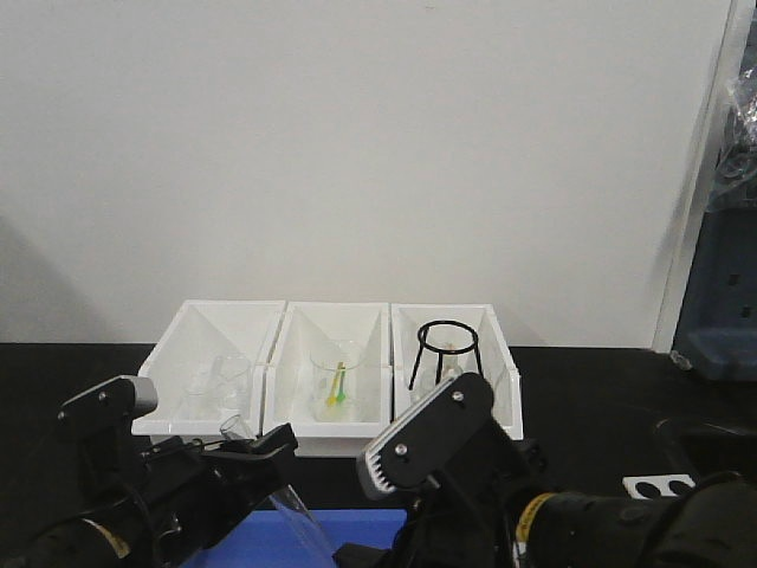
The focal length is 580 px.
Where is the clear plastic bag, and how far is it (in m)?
(726, 192), 0.779 m
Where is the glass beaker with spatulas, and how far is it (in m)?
(336, 385), 0.815 m
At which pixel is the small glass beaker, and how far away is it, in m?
(209, 383), 0.879 m
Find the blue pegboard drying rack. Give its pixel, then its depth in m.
(716, 339), 0.921 m
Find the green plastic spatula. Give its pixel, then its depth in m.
(341, 397), 0.828 m
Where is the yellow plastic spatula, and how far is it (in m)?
(332, 398), 0.824 m
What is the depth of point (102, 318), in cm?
98.6
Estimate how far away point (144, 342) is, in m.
0.997
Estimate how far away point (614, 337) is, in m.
0.988
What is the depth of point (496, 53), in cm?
80.1
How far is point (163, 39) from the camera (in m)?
0.804
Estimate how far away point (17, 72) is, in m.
0.812
